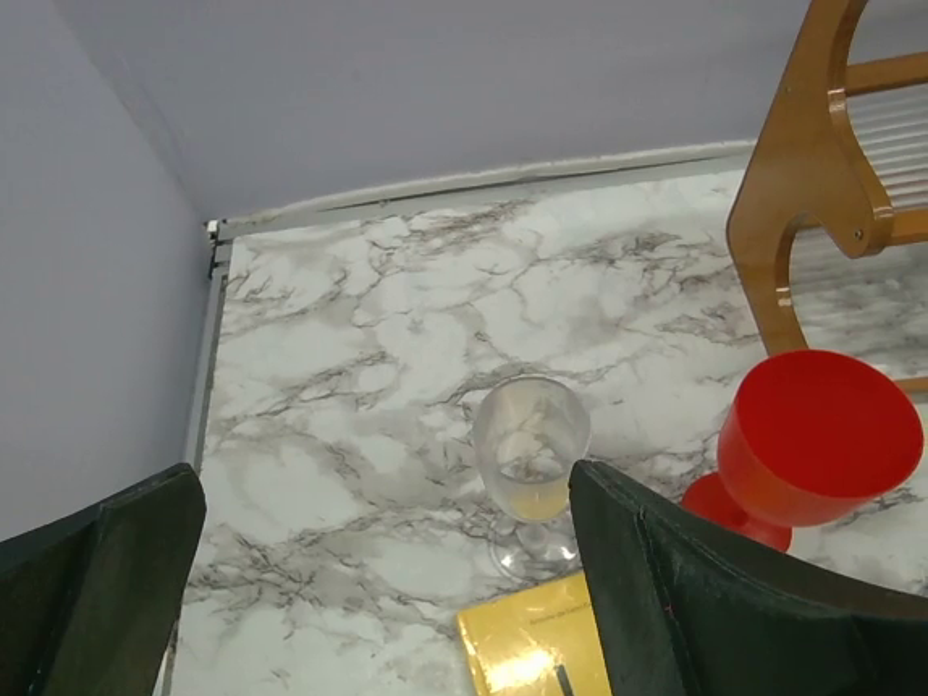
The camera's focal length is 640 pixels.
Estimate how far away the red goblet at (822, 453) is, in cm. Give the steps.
Physical span ≈ 8.3 cm
Opposite edges: (770, 358), (853, 509)
Apparent span = sqrt((853 - 770)^2 + (509 - 358)^2) = 172 px
Distance from the camera = focal length * physical span / apparent span = 640 * 8.3 / 172 = 30.9 cm
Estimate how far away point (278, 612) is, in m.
0.48
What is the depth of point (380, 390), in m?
0.55
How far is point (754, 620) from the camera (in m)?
0.07
